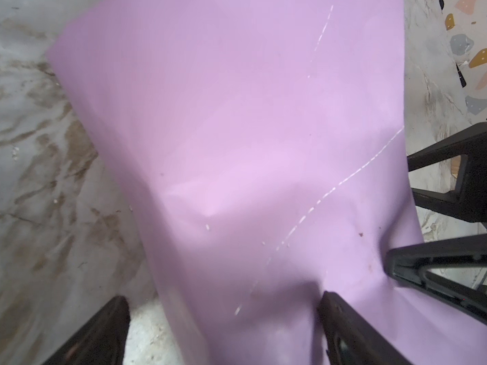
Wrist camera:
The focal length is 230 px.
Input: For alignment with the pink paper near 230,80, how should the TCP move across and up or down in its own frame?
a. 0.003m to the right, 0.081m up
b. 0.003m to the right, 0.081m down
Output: a
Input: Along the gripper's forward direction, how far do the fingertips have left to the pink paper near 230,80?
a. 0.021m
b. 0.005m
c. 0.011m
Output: a
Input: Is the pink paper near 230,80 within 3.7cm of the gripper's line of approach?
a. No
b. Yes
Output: a
